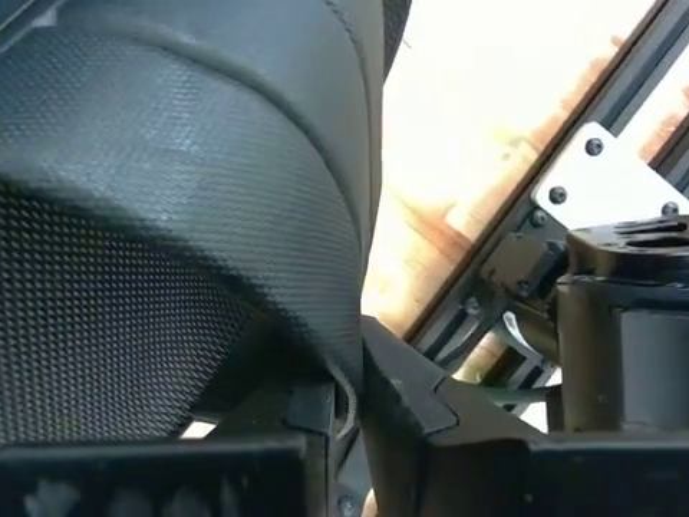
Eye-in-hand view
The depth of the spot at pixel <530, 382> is 27.0 cm.
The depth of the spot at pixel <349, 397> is 7.9 cm.
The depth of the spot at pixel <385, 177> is 26.1 cm.
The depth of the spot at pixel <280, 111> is 8.3 cm.
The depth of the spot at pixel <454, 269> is 26.9 cm.
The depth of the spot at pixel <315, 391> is 6.9 cm.
